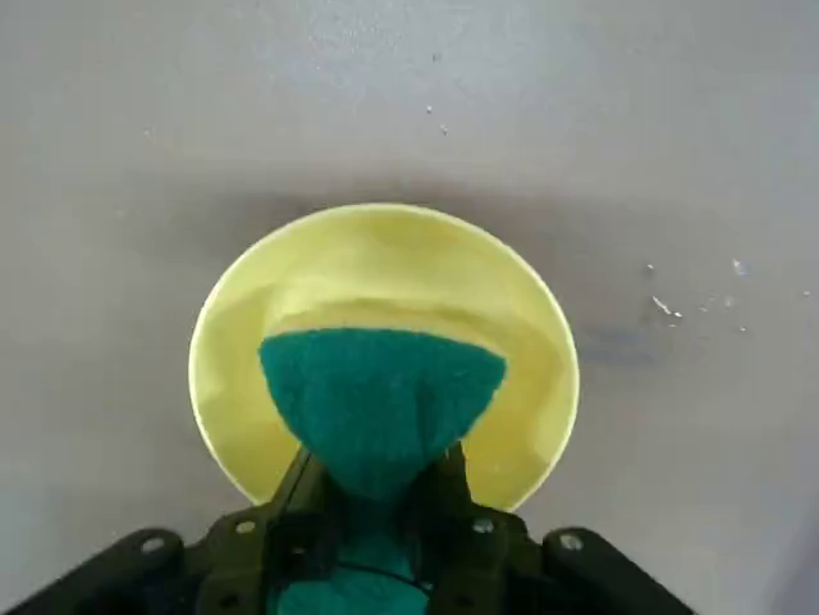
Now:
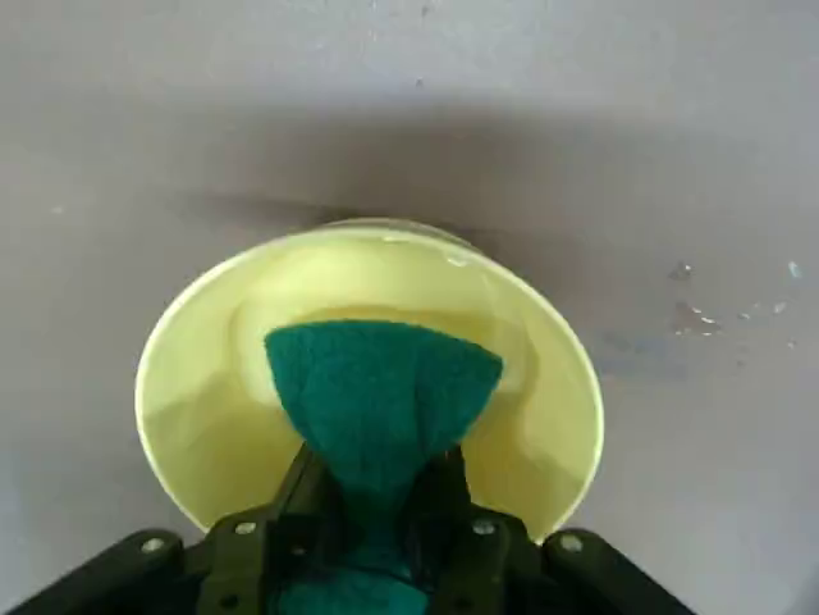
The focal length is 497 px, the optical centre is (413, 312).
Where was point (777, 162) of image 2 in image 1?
[717, 178]
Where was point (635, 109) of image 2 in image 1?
[601, 134]
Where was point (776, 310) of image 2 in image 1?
[727, 304]
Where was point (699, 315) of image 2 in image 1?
[664, 309]
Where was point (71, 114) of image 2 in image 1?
[141, 133]
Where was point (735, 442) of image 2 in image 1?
[703, 426]
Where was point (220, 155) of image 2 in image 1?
[263, 168]
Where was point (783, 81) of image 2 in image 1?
[715, 114]
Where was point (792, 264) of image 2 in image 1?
[736, 262]
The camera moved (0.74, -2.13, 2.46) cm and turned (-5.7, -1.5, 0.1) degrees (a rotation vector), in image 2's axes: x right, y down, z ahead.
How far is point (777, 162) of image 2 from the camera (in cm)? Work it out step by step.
Match in image 1: (717, 178)
Lens distortion: small
Without the rotation = (717, 178) rotated by (5.7, 1.5, -0.1) degrees = (745, 120)
Shift in y = 120 - 162 = -42 px
Pixels from centre = 120 - 312 = -192 px
Depth = (focal length * move down - pixels from centre * move ahead) / shift = (497 * (-2.13) - (-192) * 2.46) / (-42) = (-1058.61 - (-472.32)) / (-42) = -586.29 / (-42) = 14.0 cm
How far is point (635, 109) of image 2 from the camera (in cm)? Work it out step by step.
Match in image 1: (601, 134)
Lens distortion: small
Without the rotation = (601, 134) rotated by (5.7, 1.5, -0.1) degrees = (624, 73)
Shift in y = 73 - 109 = -36 px
Pixels from centre = 73 - 312 = -239 px
Depth = (focal length * move down - pixels from centre * move ahead) / shift = (497 * (-2.13) - (-239) * 2.46) / (-36) = (-1058.61 - (-587.94)) / (-36) = -470.67 / (-36) = 13.1 cm
